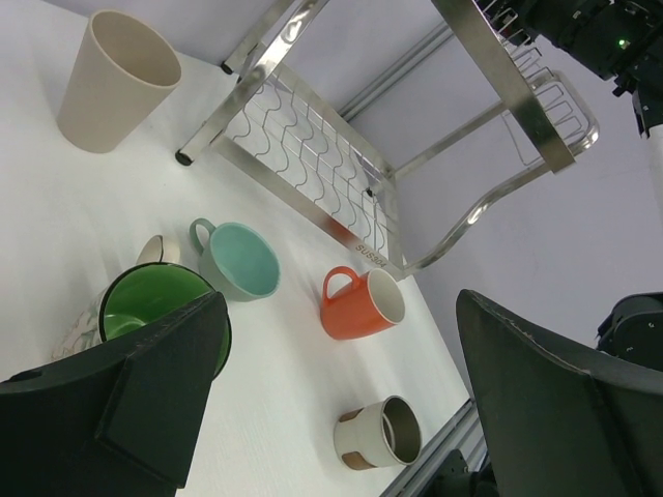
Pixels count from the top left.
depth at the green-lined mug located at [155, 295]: 34.5 cm
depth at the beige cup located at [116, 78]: 35.4 cm
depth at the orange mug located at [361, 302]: 52.8 cm
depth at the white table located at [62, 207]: 38.5 cm
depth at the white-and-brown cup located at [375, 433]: 45.7 cm
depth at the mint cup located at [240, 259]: 49.1 cm
